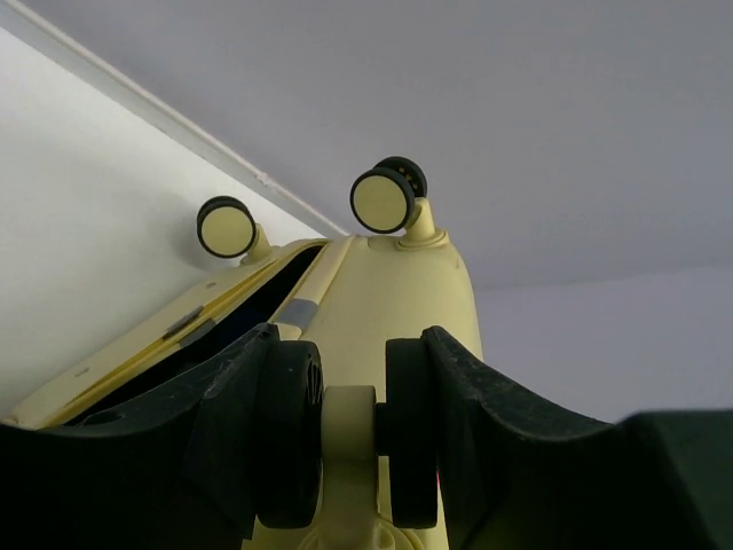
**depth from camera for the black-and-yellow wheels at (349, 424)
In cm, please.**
About 12.1 cm.

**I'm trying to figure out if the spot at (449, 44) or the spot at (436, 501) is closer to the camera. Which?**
The spot at (436, 501).

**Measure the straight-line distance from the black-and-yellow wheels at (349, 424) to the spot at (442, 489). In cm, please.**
About 2.9 cm.

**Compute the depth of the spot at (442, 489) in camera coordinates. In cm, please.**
About 11.5 cm.

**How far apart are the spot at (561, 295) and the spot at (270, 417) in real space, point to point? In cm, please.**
About 87.9 cm.

